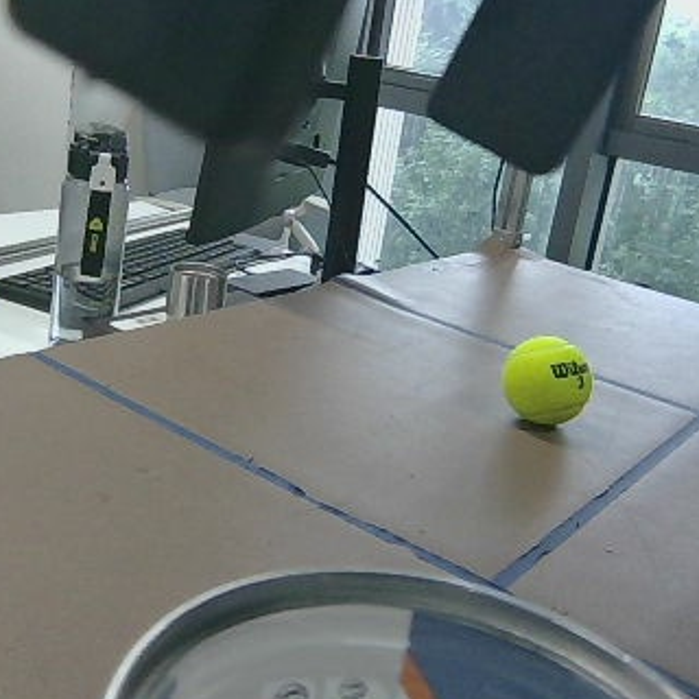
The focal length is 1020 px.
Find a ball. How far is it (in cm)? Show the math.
Pixel: (547, 383)
Edges: (503, 381), (590, 381)
Apparent size = 590 - 503 = 87 px
Actual size: about 6.4 cm
Depth = focal length * actual size / apparent size = 1020 * 6.4 / 87 = 75.0 cm
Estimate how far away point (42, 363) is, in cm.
76.3
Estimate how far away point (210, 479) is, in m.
0.622
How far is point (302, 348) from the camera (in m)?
0.880
